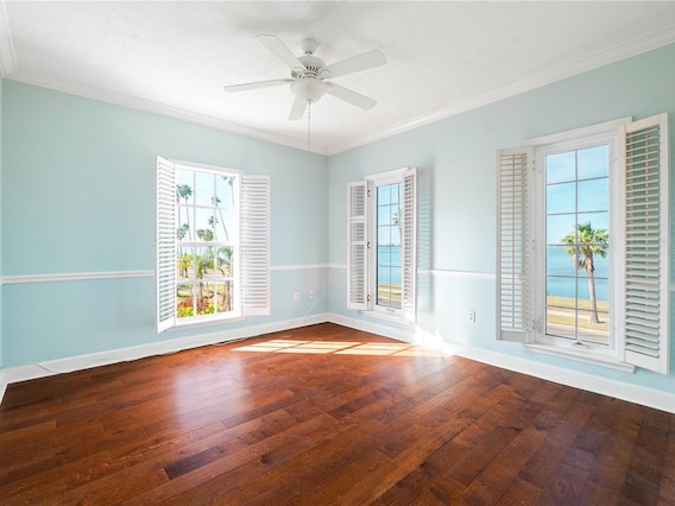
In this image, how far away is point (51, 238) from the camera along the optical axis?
3.02 metres

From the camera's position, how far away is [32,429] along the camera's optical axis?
2.15 meters

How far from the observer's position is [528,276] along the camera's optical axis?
3081 millimetres

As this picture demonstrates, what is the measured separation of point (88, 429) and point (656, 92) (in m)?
4.57

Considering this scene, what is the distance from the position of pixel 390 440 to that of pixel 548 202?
245 centimetres

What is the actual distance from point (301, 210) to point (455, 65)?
2.74 metres

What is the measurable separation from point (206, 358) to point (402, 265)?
2437mm

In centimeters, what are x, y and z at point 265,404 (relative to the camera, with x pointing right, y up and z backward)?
(-54, -113, -251)

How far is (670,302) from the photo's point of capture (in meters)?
2.39

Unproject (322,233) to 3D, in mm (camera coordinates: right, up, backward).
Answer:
(-232, 301, -5189)

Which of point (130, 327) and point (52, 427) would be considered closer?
point (52, 427)

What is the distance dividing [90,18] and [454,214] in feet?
11.2

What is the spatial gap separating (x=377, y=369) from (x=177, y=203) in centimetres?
287

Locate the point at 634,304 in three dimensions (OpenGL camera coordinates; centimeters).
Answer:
(215, -37, -248)

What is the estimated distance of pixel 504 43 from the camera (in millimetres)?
2532

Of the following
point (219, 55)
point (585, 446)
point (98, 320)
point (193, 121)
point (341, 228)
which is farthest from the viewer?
point (341, 228)

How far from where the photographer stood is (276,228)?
15.3 feet

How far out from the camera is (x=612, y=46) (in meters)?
2.57

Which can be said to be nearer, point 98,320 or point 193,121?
point 98,320

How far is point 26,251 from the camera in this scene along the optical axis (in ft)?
9.52

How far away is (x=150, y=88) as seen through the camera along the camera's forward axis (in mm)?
3189

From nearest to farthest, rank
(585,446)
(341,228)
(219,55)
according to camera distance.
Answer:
(585,446), (219,55), (341,228)

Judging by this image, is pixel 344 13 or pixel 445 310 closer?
pixel 344 13
